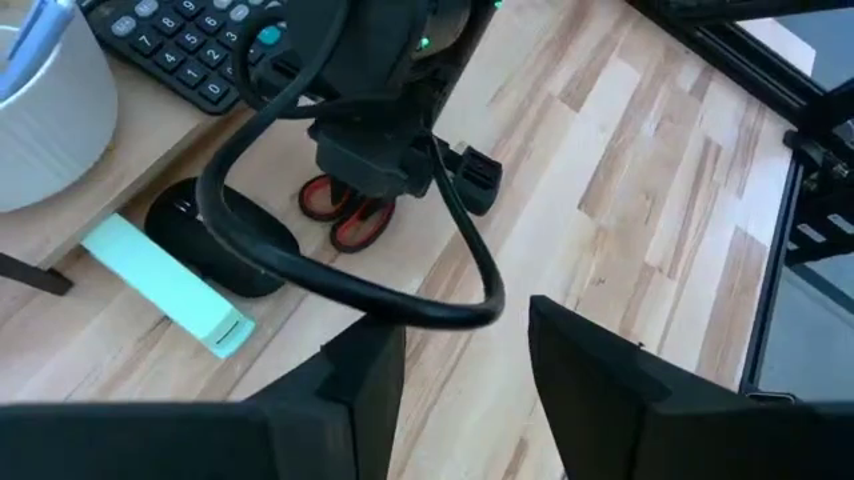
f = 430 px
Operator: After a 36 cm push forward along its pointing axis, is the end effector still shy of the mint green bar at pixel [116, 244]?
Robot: No.
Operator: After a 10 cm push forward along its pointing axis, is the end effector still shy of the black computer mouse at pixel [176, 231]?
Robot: Yes.
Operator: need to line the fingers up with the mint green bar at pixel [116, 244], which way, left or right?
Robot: Left.
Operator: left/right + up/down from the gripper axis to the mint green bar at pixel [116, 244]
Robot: Left 225 mm, down 44 mm.
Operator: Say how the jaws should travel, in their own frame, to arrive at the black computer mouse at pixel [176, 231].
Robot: Left 201 mm, down 45 mm, forward 209 mm.
